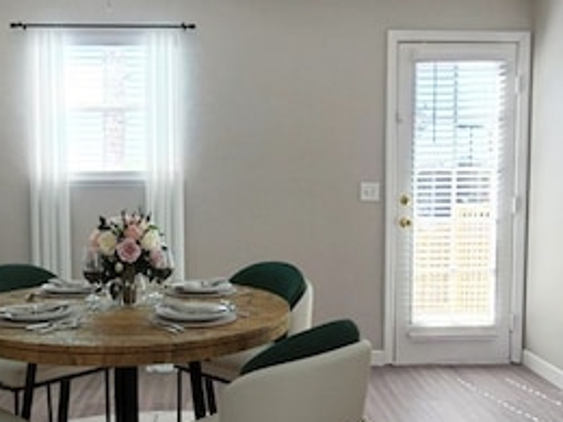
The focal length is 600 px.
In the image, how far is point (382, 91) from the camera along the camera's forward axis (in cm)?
403

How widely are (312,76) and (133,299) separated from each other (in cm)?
234

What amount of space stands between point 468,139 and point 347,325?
8.72ft

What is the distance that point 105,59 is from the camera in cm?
388

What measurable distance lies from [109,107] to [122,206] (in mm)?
654

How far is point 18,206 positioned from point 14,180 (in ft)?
0.57

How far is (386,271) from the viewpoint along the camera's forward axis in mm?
4070

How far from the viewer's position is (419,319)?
13.5ft

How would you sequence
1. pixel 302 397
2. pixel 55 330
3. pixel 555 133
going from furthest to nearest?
pixel 555 133
pixel 55 330
pixel 302 397

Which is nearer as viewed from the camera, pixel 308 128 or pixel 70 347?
pixel 70 347

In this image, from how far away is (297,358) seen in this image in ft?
5.53

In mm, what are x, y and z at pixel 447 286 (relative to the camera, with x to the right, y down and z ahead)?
(1106, 517, 4111)

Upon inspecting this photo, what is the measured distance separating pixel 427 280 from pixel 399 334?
414 mm

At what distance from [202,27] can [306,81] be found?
2.51 ft

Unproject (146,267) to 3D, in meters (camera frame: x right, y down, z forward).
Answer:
(-0.48, 0.20, 2.08)

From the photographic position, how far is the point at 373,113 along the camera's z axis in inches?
159

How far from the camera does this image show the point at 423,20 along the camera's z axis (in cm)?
404

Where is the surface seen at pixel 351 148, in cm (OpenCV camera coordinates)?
(45, -41, 403)

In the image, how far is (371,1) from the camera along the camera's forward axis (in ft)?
13.2

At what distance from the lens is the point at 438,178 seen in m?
4.06

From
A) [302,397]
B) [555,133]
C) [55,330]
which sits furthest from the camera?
[555,133]

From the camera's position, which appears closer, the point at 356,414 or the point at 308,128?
the point at 356,414

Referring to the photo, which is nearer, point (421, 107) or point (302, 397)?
point (302, 397)
